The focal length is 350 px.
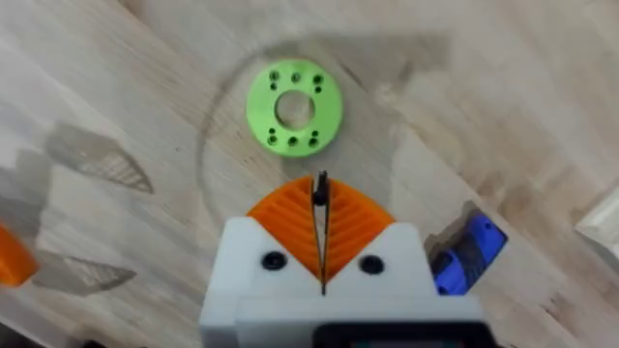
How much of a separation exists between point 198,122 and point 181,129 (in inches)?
0.72

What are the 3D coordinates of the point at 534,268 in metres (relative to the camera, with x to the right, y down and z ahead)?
(0.258, 0.117, 0.414)

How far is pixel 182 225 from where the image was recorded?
1.216ft

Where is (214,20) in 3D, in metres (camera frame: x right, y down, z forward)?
(-0.088, -0.131, 0.313)

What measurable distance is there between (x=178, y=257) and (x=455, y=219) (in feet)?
0.996

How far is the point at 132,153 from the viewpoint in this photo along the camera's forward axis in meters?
0.345

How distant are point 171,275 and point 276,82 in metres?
0.241

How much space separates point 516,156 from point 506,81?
0.263ft

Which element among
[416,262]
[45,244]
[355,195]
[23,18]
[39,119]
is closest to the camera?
[416,262]

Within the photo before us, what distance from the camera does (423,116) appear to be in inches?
13.88

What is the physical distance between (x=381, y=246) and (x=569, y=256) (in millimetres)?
384

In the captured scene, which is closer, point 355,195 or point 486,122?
point 355,195

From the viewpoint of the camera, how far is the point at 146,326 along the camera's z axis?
40.2 centimetres

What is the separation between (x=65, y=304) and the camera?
38.9 cm

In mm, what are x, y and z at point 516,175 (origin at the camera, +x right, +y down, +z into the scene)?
(217, 8, 379)

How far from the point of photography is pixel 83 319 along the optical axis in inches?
15.56

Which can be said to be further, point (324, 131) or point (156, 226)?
point (156, 226)

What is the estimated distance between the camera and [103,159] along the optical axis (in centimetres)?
34.5

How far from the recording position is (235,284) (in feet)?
0.415

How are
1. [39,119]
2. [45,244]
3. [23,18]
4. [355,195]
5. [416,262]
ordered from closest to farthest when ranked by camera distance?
[416,262]
[355,195]
[23,18]
[39,119]
[45,244]

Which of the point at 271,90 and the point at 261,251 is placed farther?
the point at 271,90

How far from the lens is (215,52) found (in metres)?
0.322

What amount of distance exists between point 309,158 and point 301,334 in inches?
10.23
